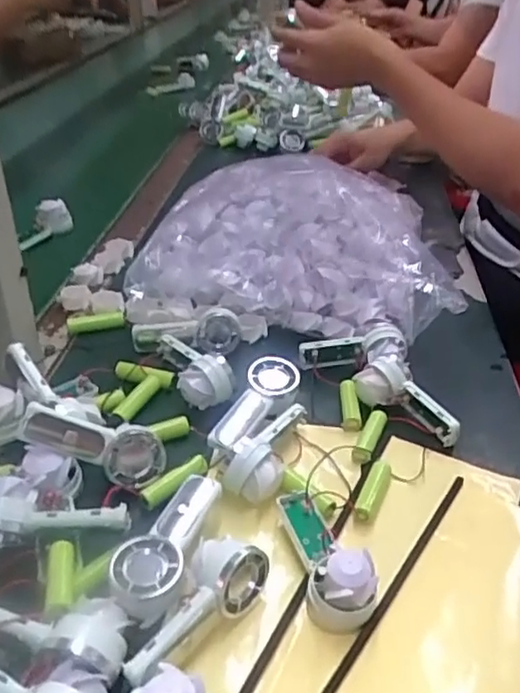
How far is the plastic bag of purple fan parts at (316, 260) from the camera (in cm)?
64.8
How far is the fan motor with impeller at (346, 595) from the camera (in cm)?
36.9
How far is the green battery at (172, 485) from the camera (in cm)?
43.8
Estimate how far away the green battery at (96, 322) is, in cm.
59.7
